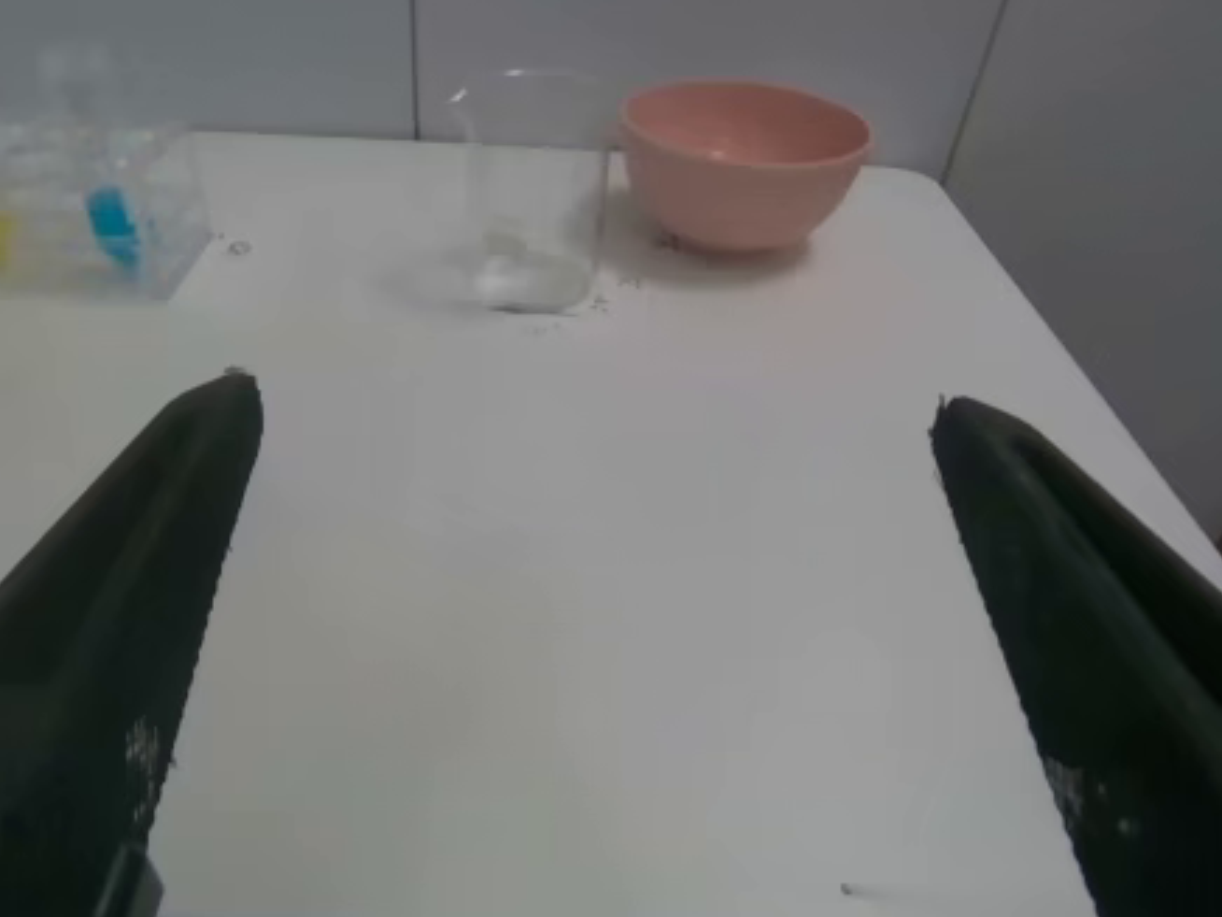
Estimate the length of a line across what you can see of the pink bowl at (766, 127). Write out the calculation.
Real size: about 12.5 cm
Edge pixels: (629, 166), (859, 166)
Size in pixels = 859 - 629 = 230 px
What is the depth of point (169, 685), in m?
0.09
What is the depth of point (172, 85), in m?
0.67
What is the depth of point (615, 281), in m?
0.52
